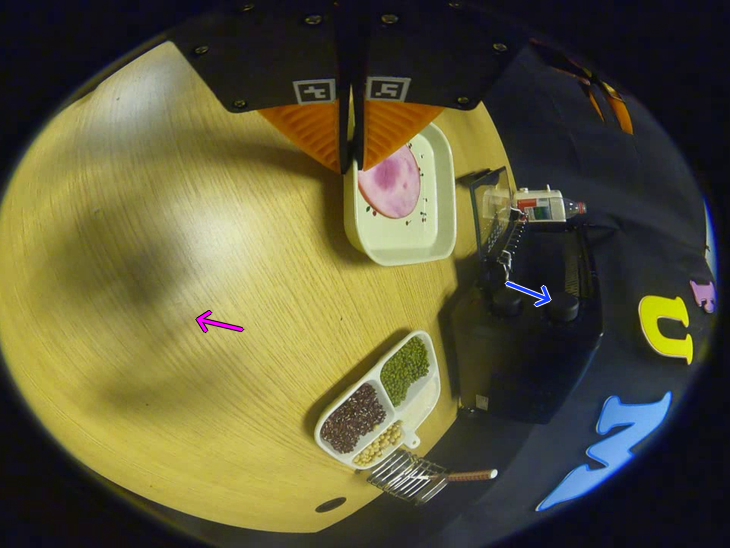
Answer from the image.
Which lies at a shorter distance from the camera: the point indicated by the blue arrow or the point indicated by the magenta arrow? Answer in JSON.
{"estimate": "point indicated by the magenta arrow"}
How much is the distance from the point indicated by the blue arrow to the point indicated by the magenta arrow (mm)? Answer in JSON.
{"estimate_mm": 292}
